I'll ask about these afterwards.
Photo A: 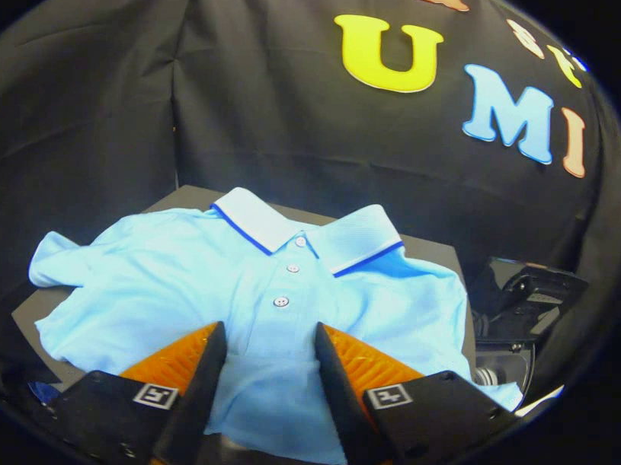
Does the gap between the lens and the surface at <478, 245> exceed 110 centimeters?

nope

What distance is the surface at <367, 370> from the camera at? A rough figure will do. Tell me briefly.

The depth is 9 centimeters.

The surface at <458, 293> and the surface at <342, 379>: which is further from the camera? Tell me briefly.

Looks like the surface at <458, 293>.

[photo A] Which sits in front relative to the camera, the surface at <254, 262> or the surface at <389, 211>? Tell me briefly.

The surface at <254, 262> is in front.

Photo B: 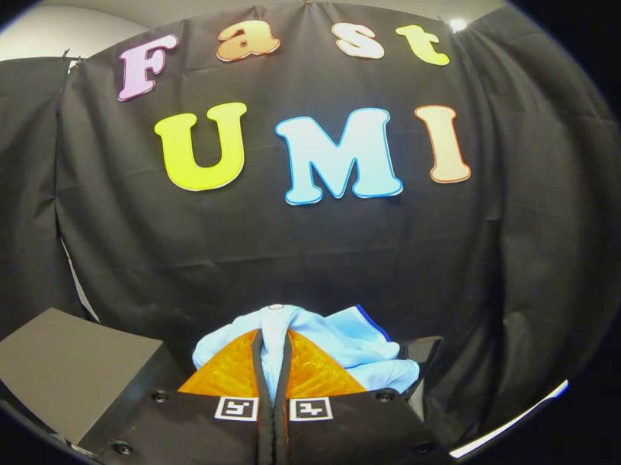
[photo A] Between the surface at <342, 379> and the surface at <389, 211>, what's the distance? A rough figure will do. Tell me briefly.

77 centimeters

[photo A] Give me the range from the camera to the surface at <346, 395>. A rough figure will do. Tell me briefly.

Maybe 8 centimeters.

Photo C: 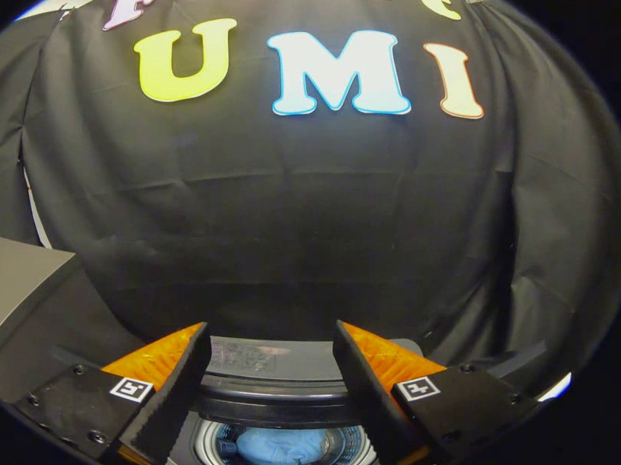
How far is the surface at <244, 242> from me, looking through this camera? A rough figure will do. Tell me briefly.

Its depth is about 71 centimeters.

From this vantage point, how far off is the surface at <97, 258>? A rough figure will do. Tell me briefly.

The depth is 62 centimeters.

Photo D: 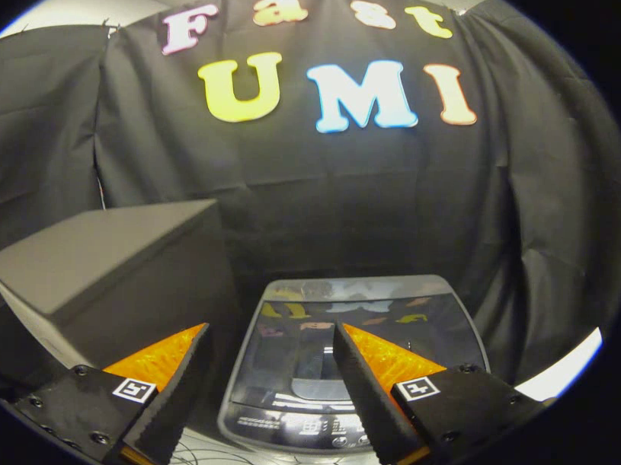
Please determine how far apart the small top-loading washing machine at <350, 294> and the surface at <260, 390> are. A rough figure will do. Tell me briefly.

About 25 centimeters.

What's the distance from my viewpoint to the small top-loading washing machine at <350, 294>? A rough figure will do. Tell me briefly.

Close to 44 centimeters.

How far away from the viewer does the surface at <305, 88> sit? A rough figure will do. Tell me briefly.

Roughly 74 centimeters.

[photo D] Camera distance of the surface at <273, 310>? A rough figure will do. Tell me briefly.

Looks like 42 centimeters.

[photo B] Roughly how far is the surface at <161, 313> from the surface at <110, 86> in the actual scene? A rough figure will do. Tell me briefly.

Around 107 centimeters.

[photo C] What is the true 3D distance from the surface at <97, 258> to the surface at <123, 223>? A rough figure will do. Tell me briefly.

My estimate is 19 centimeters.

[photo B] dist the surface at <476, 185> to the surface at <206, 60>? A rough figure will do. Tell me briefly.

~105 centimeters

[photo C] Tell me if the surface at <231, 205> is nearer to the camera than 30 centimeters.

nope

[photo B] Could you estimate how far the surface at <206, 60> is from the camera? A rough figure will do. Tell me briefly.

62 centimeters.

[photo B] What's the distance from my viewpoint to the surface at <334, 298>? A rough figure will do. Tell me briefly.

I'd estimate 81 centimeters.

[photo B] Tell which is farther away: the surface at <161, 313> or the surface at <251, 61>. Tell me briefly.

The more distant is the surface at <161, 313>.

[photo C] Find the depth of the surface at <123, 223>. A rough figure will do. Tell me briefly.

About 62 centimeters from the camera.

